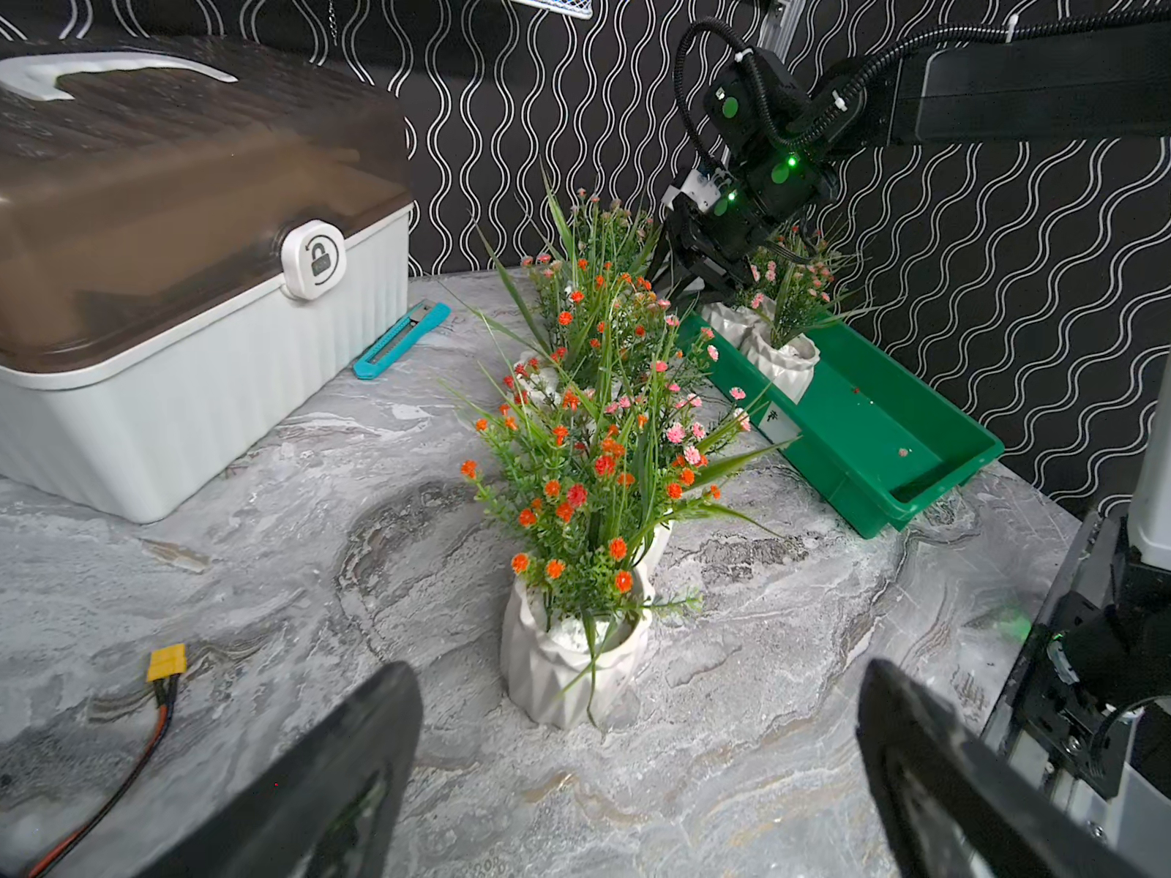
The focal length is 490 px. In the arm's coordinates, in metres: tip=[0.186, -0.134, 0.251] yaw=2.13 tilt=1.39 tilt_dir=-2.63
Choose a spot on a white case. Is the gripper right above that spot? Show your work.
White case: pixel (118, 434)
Spot straight below the gripper: below the picture
Offset right in the picture ≈ -0.266 m
Offset up in the picture ≈ 0.169 m
Picture right, in the arm's axes = (cos(yaw), sin(yaw)) = (cos(2.13), sin(2.13)) = (-0.531, 0.848)
Picture up, in the arm's axes = (-sin(yaw), cos(yaw)) = (-0.848, -0.531)
Move = offset right × picture right + offset up × picture up = -0.266 × (-0.531, 0.848) + 0.169 × (-0.848, -0.531) = (-0.002, -0.315) m
Target = tip + move = (0.186, -0.134) + (-0.002, -0.315) = (0.184, -0.449) m
Distance to move = √((-0.002)² + (-0.315)²) = 0.315 m
Lined up (within 0.02 m)? 0.315 ≥ 0.02, so no
